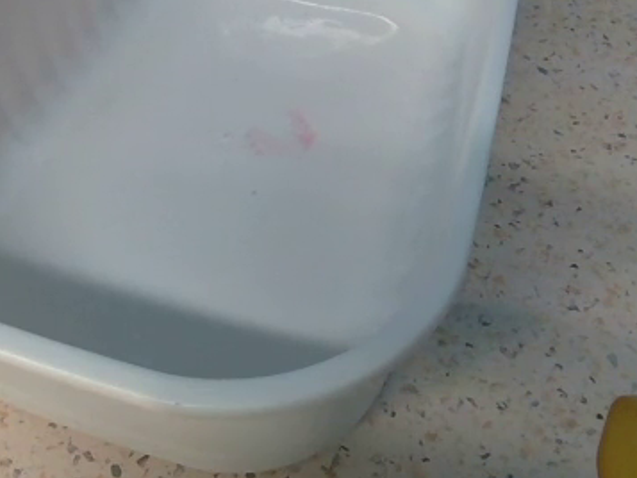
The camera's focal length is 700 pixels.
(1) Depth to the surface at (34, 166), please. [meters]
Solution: Roughly 0.227 m from the viewpoint.
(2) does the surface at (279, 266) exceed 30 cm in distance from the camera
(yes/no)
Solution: no
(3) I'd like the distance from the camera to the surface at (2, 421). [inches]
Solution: Somewhere near 7.0 in.
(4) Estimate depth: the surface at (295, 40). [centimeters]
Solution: About 27.7 cm.
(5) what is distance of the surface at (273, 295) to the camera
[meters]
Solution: It's 0.202 m away.
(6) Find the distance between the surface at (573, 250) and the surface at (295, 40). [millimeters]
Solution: ~131 mm
